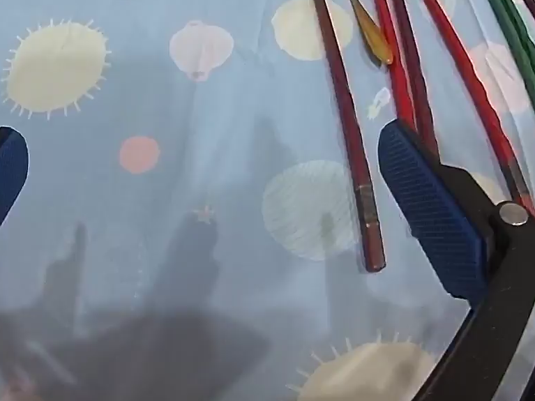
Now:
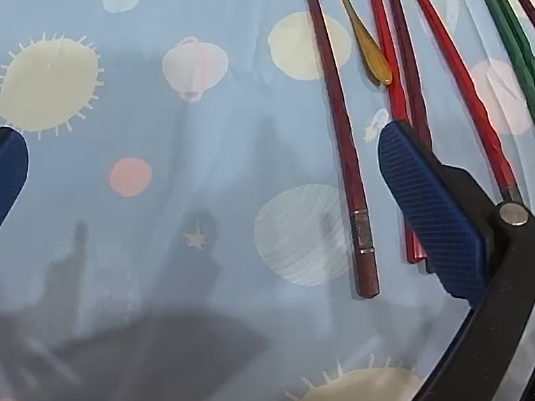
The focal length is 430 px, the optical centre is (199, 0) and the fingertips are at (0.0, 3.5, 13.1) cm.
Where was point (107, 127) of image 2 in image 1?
[116, 107]
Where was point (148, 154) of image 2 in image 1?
[157, 132]
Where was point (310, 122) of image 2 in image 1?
[314, 100]
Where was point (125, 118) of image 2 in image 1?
[133, 98]
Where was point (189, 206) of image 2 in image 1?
[197, 182]
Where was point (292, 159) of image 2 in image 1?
[297, 136]
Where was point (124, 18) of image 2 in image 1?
[131, 3]
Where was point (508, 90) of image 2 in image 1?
[507, 71]
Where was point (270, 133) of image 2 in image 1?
[275, 112]
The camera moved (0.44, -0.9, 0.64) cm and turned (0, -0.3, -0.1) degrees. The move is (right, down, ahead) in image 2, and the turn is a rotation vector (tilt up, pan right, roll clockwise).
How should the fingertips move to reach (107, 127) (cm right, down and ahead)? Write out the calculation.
In image 1: (116, 107)
Lens distortion: too large to triangulate
Depth by eye ≈ 20.2 cm
Right of the camera ≈ -4.5 cm
Down from the camera ≈ 6.3 cm
From the fingertips = (right, down, depth) − fingertips = (-4.5, 6.3, 20.2) − (0.0, 3.5, 13.1) = (-4.5, 2.8, 7.1) cm
Is that point where the fingertips would close? no
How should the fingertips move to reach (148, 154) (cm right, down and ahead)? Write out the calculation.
In image 1: (157, 132)
Lens distortion: too large to triangulate
Depth by eye ≈ 19.2 cm
Right of the camera ≈ -2.4 cm
Down from the camera ≈ 7.3 cm
From the fingertips = (right, down, depth) − fingertips = (-2.4, 7.3, 19.2) − (0.0, 3.5, 13.1) = (-2.4, 3.8, 6.1) cm
Is that point where the fingertips would close? no
